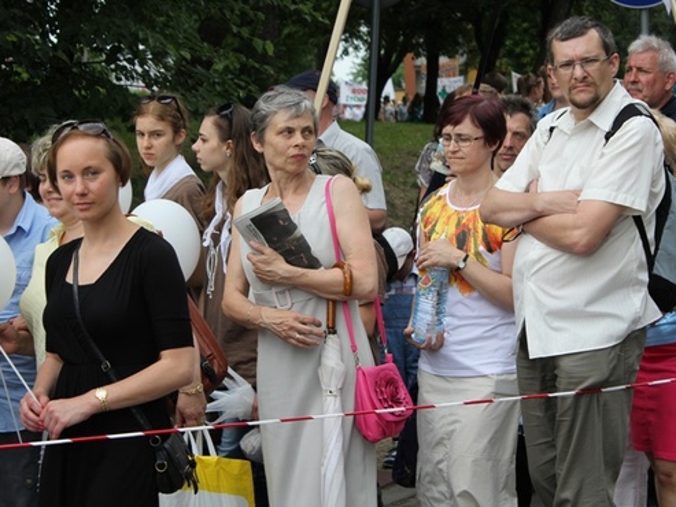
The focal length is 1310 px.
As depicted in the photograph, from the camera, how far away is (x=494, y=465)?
5.39 m

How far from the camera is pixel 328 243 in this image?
5157mm

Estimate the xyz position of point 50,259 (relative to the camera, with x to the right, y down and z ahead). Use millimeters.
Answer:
(-997, 21, 4561)

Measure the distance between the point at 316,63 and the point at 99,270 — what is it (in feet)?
123

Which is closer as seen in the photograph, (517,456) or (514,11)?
(517,456)

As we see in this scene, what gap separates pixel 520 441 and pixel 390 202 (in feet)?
37.8

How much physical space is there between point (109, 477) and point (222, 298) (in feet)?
5.22

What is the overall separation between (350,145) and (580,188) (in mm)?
2344

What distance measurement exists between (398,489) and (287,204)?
2751 mm

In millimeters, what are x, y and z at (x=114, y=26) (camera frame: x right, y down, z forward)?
(-1774, -1801, 10449)

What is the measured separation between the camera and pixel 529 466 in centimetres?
522

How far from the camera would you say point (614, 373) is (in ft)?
16.2

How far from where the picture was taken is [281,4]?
12.5 meters

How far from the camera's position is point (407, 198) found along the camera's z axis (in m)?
18.2

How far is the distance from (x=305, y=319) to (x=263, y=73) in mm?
8289

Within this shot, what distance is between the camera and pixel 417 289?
18.6 ft

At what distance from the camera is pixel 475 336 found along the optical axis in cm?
552

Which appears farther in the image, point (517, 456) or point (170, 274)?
point (517, 456)

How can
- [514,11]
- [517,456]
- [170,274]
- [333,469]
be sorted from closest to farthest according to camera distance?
[170,274]
[333,469]
[517,456]
[514,11]

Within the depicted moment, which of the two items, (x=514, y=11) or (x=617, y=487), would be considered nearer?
(x=617, y=487)

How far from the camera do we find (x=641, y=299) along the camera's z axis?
4919mm

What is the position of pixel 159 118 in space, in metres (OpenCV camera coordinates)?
(-0.91, -0.69, 6.75)

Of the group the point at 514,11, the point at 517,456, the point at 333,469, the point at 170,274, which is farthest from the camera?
the point at 514,11
